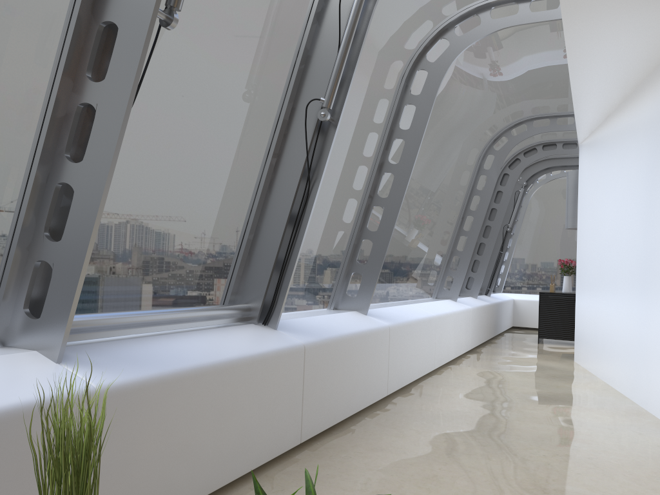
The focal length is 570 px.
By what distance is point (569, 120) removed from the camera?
7.79 meters

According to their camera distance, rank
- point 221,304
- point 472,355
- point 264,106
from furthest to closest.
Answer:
point 472,355
point 221,304
point 264,106

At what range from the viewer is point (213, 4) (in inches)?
103

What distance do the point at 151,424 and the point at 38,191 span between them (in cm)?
97

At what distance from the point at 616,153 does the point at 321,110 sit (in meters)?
4.07

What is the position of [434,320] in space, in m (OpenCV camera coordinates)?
(1.11, 0.77, 6.08)

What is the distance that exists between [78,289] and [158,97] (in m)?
0.94

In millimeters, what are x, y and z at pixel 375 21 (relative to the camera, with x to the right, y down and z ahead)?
(317, -1574, 3982)

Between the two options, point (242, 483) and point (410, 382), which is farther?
point (410, 382)

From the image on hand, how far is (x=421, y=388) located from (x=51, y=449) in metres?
4.79

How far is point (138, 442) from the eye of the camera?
84.0 inches

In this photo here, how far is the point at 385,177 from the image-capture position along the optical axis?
16.7 ft

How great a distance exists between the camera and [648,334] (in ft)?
15.9

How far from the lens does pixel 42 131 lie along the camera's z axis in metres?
2.04

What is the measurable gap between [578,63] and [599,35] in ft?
1.87

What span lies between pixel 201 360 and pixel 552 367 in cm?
564

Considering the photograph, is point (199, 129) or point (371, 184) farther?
point (371, 184)

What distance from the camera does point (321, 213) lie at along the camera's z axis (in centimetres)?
421

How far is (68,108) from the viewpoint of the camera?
2.07 m

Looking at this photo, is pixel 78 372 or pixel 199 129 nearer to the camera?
pixel 78 372

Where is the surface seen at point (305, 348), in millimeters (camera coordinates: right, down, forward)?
(-146, 592, 3355)

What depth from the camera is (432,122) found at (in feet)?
18.8

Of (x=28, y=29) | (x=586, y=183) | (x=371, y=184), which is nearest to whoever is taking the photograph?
(x=28, y=29)
